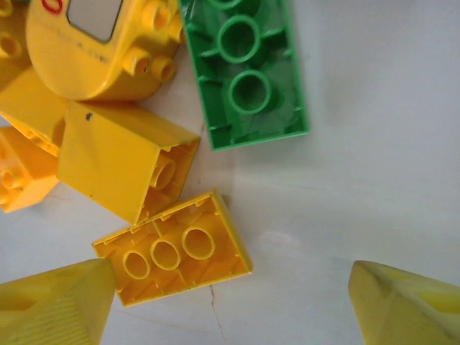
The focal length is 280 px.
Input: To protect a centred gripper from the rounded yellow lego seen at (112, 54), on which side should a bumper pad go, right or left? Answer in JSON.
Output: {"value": "left"}
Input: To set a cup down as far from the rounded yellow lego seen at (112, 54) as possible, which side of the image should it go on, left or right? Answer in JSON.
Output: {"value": "right"}
